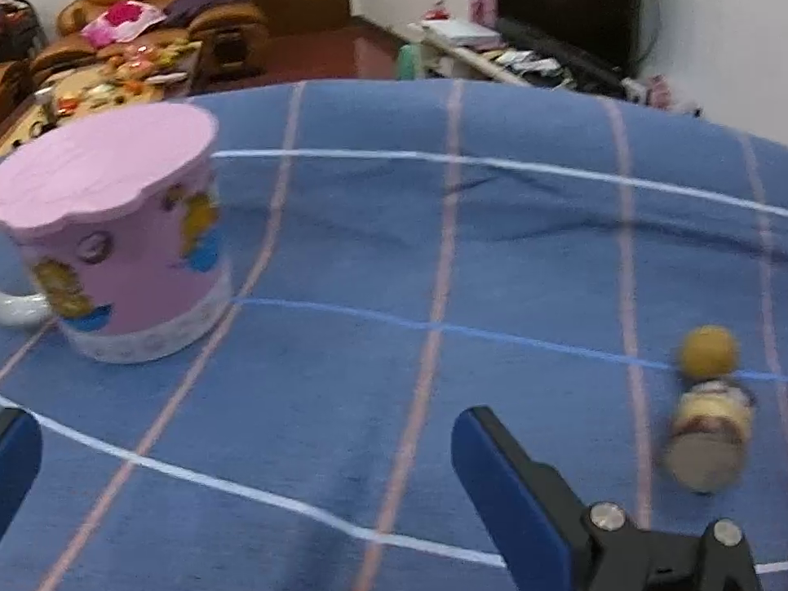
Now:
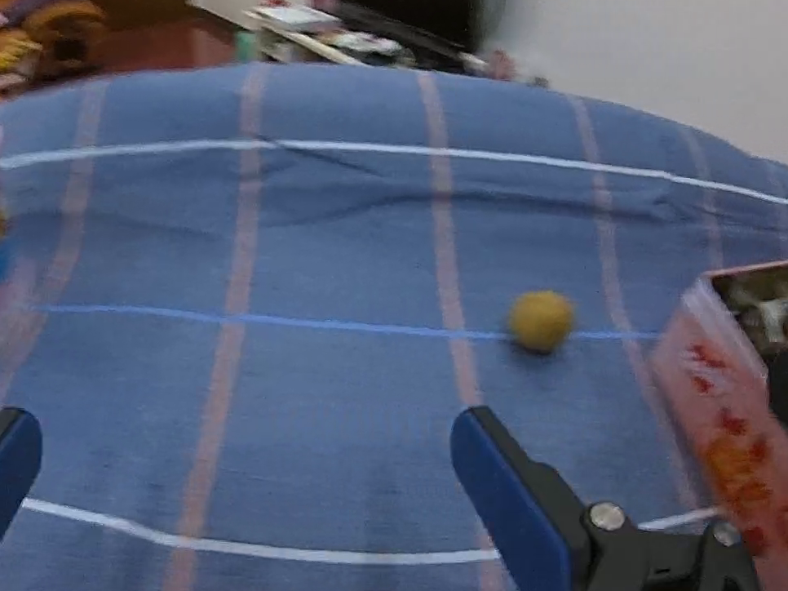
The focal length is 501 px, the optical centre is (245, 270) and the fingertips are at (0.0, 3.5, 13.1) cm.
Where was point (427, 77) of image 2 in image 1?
[610, 105]
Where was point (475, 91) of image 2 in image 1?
[655, 122]
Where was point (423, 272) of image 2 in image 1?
[606, 297]
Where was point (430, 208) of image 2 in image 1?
[614, 235]
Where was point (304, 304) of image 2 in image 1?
[497, 318]
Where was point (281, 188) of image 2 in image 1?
[478, 203]
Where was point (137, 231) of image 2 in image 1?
[334, 233]
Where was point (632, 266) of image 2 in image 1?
[786, 310]
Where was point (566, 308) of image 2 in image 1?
[731, 346]
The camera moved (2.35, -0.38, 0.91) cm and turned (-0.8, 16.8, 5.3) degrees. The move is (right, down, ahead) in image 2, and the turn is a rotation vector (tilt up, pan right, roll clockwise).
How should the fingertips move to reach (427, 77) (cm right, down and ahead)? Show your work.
Match in image 1: (610, 105)
Lens distortion: too large to triangulate
Depth ≈ 23.8 cm
Right of the camera ≈ 9.6 cm
Down from the camera ≈ -10.1 cm
Offset = (right, down, depth) - fingertips = (9.6, -10.1, 23.8) - (0.0, 3.5, 13.1) = (9.6, -13.6, 10.7) cm
Would the fingertips close on that exact spot? no
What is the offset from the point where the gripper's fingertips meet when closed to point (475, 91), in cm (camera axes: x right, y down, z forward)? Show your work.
Match in image 1: (655, 122)
Lens distortion: too large to triangulate
Depth ≈ 22.8 cm
Right of the camera ≈ 11.9 cm
Down from the camera ≈ -9.2 cm
Offset = (right, down, depth) - fingertips = (11.9, -9.2, 22.8) - (0.0, 3.5, 13.1) = (11.9, -12.7, 9.7) cm
Would the fingertips close on that exact spot? no
